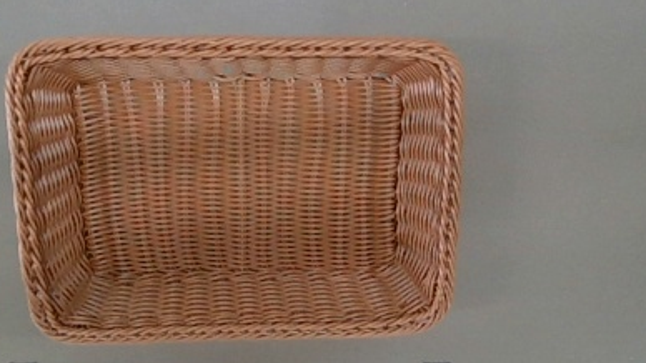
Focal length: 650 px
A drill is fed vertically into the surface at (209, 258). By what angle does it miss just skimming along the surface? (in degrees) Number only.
86

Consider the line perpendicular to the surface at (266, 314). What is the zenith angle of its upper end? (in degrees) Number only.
67

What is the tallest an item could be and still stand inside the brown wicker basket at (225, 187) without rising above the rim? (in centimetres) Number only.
5.8

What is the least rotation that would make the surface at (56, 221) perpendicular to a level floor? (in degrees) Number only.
24

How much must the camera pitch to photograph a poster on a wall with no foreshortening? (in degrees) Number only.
72

